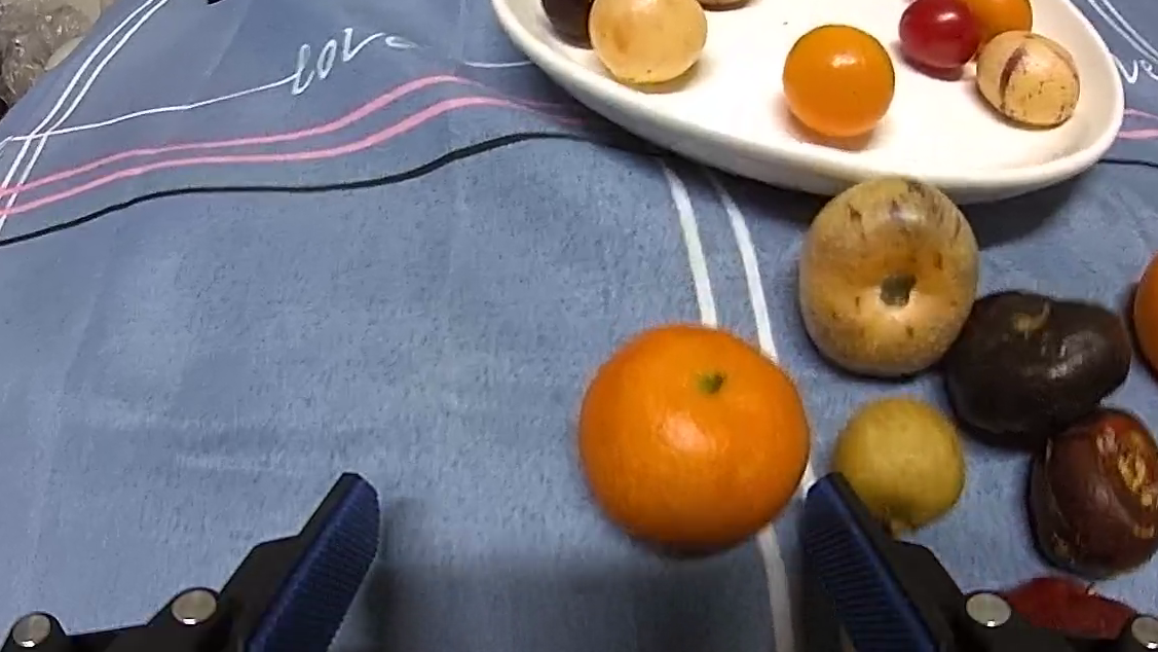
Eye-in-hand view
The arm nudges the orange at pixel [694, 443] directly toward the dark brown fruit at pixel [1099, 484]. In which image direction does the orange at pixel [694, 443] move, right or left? right
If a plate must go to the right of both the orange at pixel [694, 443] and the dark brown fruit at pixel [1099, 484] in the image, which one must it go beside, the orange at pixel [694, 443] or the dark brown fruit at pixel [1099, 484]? the dark brown fruit
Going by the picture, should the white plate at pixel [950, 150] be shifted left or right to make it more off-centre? right
